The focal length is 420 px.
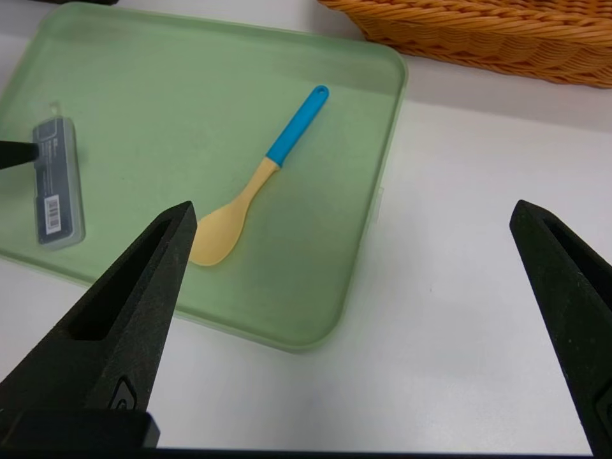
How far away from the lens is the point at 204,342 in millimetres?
318

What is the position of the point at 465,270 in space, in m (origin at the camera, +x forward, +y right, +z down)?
(0.303, 0.118, 0.030)

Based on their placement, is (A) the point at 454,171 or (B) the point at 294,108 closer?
(A) the point at 454,171

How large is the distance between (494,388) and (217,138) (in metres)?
0.30

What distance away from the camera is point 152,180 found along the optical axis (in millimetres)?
368

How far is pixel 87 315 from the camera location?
0.08 m

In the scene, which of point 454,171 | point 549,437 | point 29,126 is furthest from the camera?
point 29,126

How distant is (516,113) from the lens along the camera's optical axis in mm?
335

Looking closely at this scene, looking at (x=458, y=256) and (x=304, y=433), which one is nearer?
(x=304, y=433)

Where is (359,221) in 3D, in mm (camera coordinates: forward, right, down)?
(326, 42, -6)

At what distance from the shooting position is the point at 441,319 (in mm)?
295

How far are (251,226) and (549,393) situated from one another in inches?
9.66

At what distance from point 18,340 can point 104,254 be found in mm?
97

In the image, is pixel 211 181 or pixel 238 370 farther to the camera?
pixel 211 181

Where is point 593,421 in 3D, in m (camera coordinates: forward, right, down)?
(0.077, 0.055, 0.037)

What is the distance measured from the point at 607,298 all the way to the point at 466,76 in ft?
1.04

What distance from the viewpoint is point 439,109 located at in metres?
0.35

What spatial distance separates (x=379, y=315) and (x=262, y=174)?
146 millimetres

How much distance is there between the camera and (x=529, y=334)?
11.12 inches

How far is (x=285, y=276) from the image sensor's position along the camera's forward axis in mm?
322

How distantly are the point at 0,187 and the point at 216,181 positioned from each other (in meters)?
0.21

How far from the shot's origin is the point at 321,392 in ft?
0.96

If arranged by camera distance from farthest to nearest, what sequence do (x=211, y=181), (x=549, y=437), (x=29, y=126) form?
(x=29, y=126) > (x=211, y=181) > (x=549, y=437)
